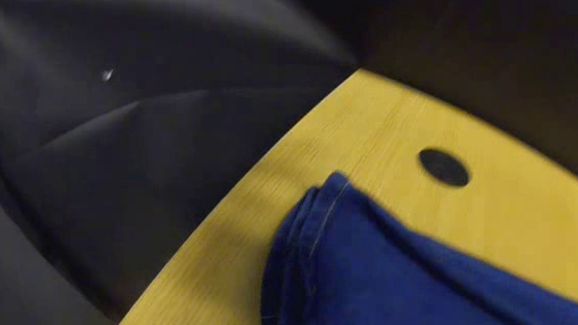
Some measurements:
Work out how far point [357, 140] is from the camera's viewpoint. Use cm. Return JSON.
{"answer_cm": 31.0}
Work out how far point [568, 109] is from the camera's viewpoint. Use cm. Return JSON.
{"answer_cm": 25.2}
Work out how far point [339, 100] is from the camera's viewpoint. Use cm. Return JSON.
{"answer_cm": 35.9}
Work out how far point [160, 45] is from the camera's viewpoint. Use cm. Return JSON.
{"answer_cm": 33.5}
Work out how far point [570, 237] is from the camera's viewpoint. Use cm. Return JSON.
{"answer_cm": 24.2}
